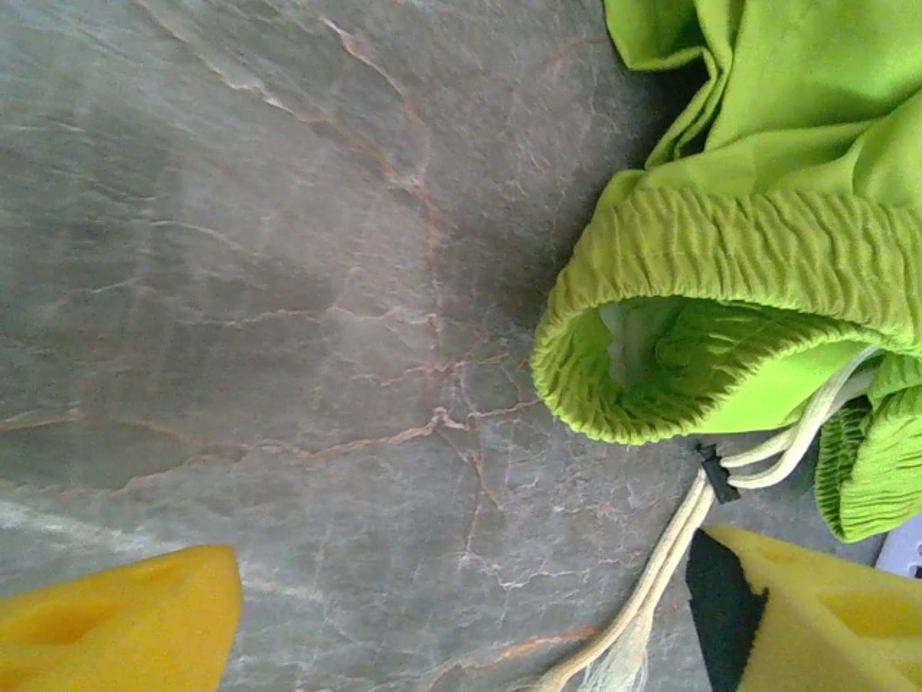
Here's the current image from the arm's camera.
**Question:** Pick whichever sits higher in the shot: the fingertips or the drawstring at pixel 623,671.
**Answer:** the fingertips

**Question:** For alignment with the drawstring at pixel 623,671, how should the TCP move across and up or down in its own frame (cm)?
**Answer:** 7.1 cm to the right; 16.0 cm down

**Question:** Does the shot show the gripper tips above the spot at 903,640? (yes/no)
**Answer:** yes

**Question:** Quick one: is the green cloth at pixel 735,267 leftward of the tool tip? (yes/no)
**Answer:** no

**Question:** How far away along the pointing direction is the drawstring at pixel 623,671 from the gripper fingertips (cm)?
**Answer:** 9.0 cm

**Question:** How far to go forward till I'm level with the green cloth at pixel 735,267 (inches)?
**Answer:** 2.2 in

